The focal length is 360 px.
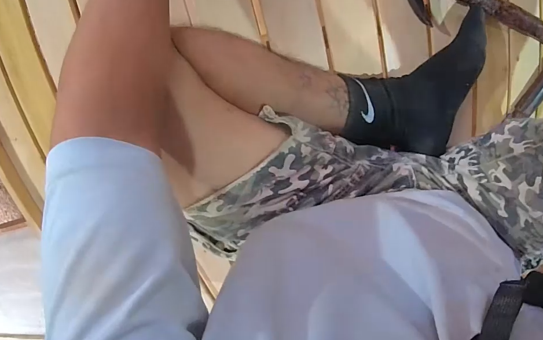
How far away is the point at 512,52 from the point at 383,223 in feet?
1.302

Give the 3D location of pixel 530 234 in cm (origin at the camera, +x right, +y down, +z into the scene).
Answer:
(30.2, 8.6, 33.3)

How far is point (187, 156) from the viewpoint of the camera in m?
0.337

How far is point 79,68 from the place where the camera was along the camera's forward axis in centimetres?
21.6

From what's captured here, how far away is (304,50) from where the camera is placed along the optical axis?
444 millimetres

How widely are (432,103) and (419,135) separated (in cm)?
4.6

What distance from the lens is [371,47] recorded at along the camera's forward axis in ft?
1.470

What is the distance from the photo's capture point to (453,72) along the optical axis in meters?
0.420

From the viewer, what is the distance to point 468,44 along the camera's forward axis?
1.306ft

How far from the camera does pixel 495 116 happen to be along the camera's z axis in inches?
20.60

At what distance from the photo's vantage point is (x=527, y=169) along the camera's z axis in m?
0.330

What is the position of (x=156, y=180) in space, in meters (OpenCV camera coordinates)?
(-0.074, 0.008, 0.221)

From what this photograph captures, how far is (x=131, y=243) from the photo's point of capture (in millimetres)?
193

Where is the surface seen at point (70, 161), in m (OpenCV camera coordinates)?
(-0.128, -0.002, 0.201)
